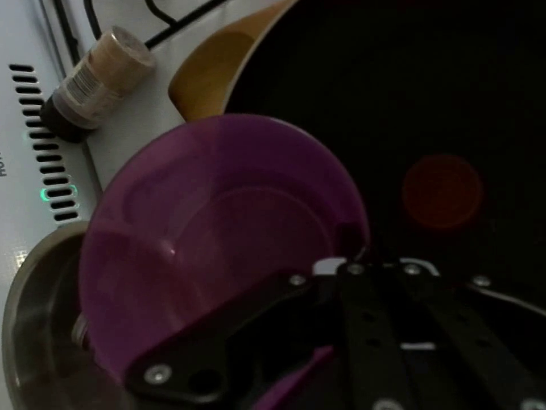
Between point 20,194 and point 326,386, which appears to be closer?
point 326,386

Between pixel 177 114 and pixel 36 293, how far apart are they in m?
0.175

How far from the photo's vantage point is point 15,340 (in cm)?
28.4

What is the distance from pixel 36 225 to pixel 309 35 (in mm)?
268

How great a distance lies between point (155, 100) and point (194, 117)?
0.053 meters

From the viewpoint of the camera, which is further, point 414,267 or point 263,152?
point 263,152

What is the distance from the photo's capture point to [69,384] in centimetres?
30.9

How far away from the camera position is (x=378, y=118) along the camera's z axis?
25.6cm

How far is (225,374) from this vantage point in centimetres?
8.7

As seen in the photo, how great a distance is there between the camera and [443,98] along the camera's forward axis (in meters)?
0.240

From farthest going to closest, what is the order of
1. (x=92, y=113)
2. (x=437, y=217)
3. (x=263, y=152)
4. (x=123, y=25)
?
(x=123, y=25) > (x=92, y=113) > (x=437, y=217) > (x=263, y=152)

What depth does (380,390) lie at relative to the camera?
72mm

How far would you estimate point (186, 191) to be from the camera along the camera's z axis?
196 mm

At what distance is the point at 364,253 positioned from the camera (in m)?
0.140

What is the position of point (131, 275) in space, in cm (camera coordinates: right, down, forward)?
(-6.3, 3.2, 18.8)

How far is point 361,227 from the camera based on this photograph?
0.522ft

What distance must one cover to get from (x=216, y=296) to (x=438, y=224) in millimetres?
142

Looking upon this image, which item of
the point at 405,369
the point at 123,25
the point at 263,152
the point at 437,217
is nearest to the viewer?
the point at 405,369

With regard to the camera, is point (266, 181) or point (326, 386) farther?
point (266, 181)

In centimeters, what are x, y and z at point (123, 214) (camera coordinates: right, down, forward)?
(-6.7, 0.4, 18.8)

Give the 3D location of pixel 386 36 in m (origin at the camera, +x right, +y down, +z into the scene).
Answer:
(0.065, -0.096, 0.238)

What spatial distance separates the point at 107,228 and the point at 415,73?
18.7cm

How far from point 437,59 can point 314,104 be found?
74 mm
